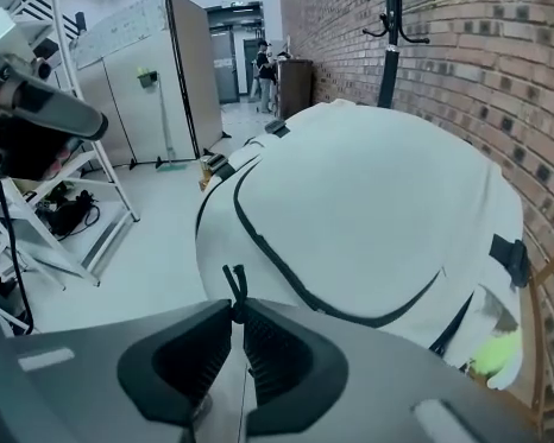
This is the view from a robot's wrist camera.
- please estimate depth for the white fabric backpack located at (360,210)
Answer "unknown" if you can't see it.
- 16 cm.
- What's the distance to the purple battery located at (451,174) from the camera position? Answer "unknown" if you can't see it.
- unknown
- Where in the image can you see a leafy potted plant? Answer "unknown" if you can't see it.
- unknown
